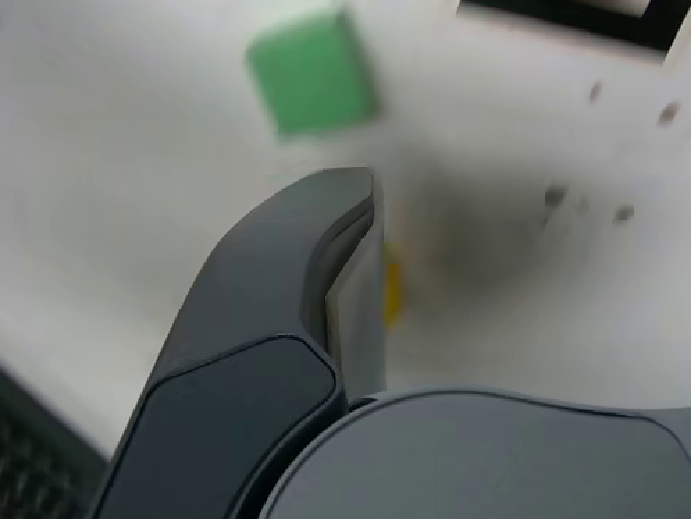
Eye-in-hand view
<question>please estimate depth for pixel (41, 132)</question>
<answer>10.8 inches</answer>
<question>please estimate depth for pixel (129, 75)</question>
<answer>10.1 inches</answer>
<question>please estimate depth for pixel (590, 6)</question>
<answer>8.8 inches</answer>
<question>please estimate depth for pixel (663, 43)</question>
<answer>9.0 inches</answer>
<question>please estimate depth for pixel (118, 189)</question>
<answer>11.4 inches</answer>
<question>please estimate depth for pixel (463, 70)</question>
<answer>9.6 inches</answer>
